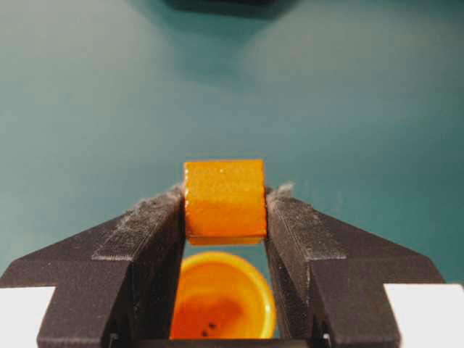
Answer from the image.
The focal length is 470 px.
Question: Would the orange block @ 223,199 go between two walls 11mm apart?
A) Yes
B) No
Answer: B) No

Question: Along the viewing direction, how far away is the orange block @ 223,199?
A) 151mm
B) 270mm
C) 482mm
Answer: A) 151mm

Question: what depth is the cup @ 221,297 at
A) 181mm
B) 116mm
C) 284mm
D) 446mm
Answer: C) 284mm

